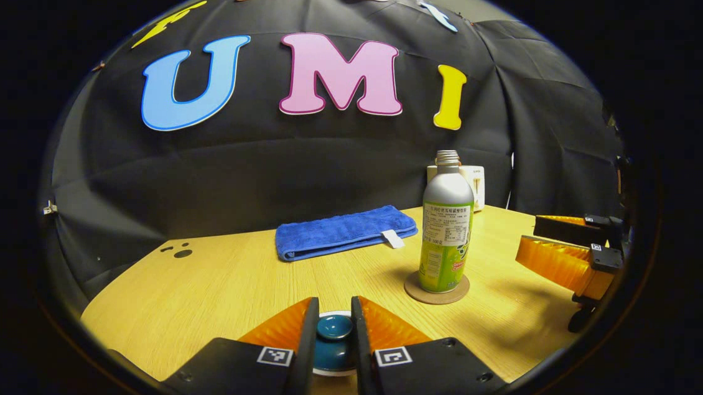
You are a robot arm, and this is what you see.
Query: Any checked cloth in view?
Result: No
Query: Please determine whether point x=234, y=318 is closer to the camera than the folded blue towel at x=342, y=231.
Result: Yes
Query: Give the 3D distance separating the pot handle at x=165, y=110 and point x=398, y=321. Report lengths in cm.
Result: I don't see any pot handle in this image.
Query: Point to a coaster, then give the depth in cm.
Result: x=438, y=298, 20.9 cm
